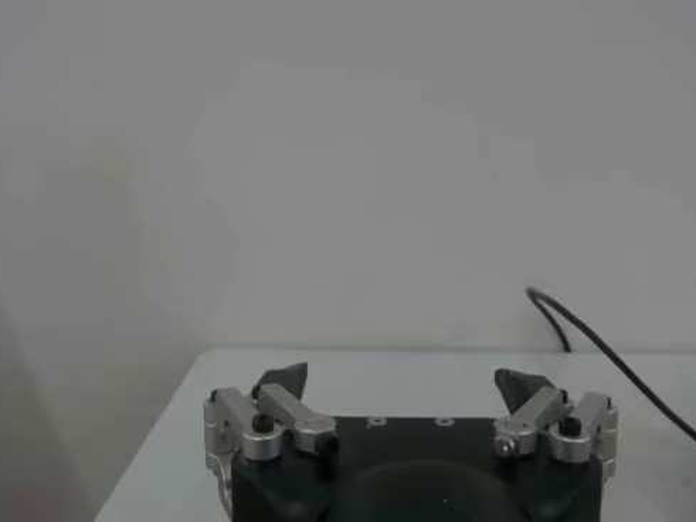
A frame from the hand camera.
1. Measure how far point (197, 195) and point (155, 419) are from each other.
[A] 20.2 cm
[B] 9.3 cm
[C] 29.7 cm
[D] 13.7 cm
C
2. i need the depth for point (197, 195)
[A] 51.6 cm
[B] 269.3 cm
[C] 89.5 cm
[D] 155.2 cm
A
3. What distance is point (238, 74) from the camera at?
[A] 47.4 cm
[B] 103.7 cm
A
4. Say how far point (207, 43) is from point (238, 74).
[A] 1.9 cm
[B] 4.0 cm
B
